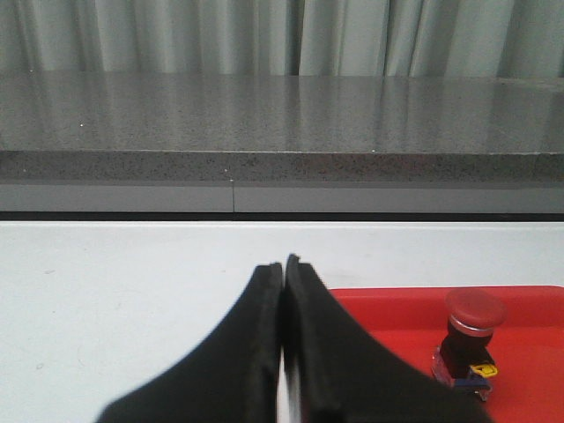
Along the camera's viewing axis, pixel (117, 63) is 103 cm out.
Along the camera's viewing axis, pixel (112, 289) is 43 cm out.
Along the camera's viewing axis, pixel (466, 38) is 103 cm out.
